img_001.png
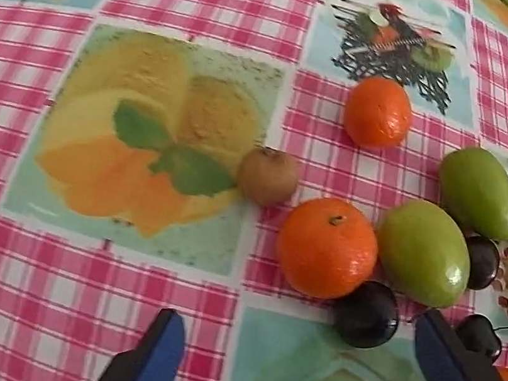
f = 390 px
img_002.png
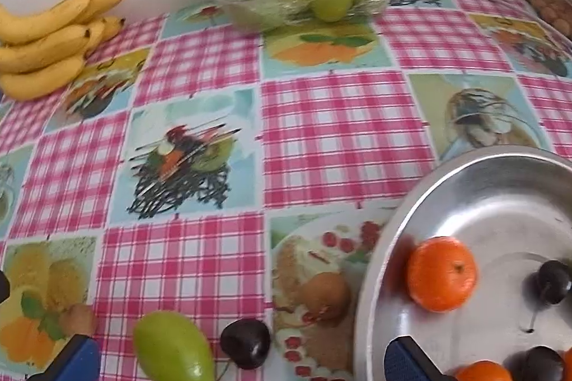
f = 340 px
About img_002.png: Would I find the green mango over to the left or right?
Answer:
Left.
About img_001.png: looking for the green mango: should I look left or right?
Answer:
Right.
